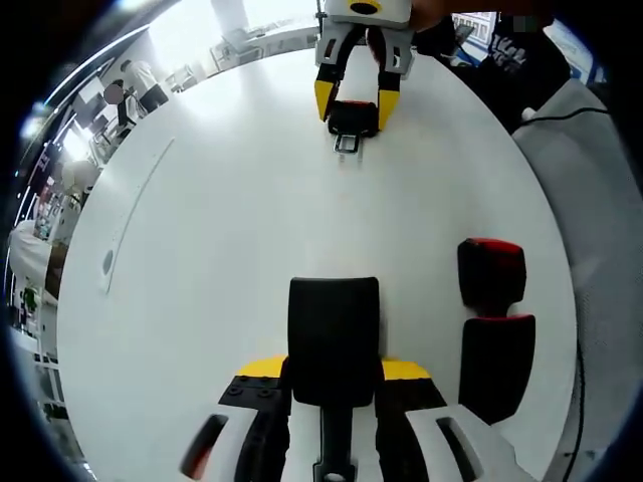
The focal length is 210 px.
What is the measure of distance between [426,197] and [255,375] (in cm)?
17.1

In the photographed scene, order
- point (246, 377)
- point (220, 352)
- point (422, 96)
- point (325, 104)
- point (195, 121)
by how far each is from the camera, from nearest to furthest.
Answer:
point (246, 377) < point (220, 352) < point (325, 104) < point (422, 96) < point (195, 121)

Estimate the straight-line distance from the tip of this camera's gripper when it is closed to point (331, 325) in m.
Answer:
0.029

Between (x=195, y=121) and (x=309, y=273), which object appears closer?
(x=309, y=273)

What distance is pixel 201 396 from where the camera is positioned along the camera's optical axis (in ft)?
0.385

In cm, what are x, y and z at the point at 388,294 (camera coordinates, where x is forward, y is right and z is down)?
(13.5, 3.8, 2.6)

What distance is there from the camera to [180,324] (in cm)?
14.0

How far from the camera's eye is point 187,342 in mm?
134

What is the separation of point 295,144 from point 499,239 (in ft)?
0.702

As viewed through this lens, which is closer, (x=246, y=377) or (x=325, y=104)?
(x=246, y=377)

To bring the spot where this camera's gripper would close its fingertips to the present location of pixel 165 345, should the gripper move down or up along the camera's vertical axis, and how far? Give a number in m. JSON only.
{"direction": "down", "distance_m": 0.023}

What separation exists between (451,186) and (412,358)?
146 millimetres

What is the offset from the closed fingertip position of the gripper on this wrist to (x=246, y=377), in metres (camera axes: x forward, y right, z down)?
(-0.038, -0.040, -0.005)

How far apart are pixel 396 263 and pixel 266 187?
0.127 m

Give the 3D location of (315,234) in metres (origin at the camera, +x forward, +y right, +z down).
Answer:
(0.156, -0.010, -0.015)

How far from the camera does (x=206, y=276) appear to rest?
0.502ft

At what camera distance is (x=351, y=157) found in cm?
18.1

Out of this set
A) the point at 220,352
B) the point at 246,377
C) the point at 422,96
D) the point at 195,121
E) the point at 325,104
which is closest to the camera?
the point at 246,377

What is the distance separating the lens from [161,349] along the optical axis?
133mm

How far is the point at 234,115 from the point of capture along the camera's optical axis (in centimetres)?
24.2

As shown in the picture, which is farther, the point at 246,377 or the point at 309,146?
the point at 309,146

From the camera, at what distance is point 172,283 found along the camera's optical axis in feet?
0.506

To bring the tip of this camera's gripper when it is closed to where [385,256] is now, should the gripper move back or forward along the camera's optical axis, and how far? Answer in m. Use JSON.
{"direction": "forward", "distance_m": 0.029}

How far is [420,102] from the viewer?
0.702ft

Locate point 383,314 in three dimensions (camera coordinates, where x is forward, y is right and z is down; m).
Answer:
(0.131, 0.034, 0.039)

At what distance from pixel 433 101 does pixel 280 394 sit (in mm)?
348

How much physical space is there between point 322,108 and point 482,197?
18.6 centimetres
